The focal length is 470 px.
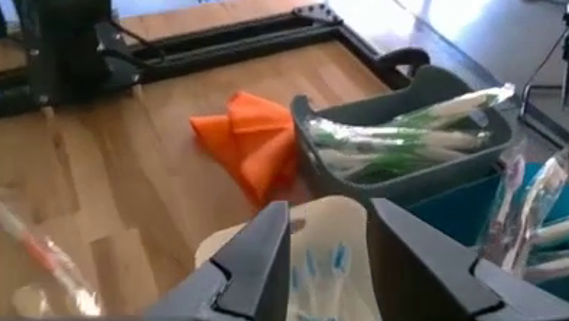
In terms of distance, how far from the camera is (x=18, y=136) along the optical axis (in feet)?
1.739

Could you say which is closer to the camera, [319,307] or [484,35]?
[319,307]

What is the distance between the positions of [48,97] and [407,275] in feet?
1.863

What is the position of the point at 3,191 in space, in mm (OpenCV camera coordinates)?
(-282, 31, 472)

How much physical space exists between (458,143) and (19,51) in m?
0.588

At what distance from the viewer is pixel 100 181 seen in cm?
48.9

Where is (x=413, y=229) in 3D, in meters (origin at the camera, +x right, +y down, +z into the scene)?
(0.024, 0.013, 0.087)

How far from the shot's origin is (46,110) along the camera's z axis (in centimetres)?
55.7

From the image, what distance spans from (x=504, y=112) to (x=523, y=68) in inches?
79.66

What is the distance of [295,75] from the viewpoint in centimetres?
64.0

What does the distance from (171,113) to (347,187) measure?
272 mm

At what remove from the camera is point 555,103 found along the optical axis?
6.611 ft

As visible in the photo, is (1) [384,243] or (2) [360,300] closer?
(1) [384,243]

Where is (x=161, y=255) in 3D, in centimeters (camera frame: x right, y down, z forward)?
(-11.1, 8.5, 42.8)

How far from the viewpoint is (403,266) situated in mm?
81

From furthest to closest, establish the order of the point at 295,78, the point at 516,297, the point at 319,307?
the point at 295,78 → the point at 319,307 → the point at 516,297

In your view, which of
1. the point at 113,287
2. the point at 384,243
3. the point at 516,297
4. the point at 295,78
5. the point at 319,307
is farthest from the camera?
the point at 295,78

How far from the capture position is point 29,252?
0.425 meters

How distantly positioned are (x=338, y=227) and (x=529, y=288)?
32.8 centimetres

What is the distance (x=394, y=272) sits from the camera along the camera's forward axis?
8.5cm

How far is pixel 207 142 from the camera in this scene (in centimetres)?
52.1

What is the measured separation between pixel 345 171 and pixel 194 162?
6.56 inches
